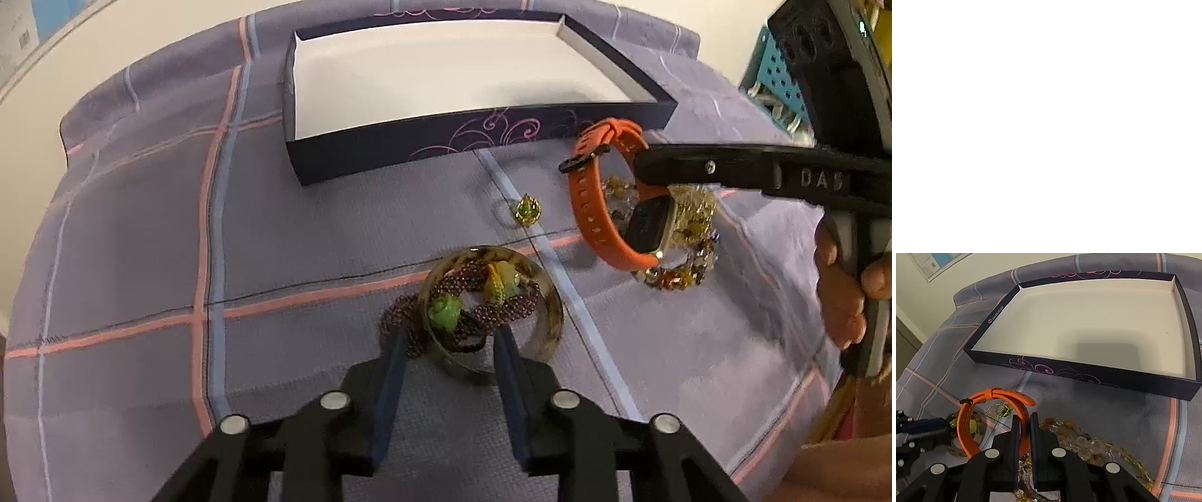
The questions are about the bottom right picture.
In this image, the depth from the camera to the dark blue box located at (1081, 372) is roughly 16 cm.
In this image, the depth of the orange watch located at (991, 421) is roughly 19 cm.
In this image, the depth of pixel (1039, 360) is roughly 18 cm.
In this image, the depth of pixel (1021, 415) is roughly 12 cm.
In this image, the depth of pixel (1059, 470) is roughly 7 cm.
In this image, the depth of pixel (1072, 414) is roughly 16 cm.
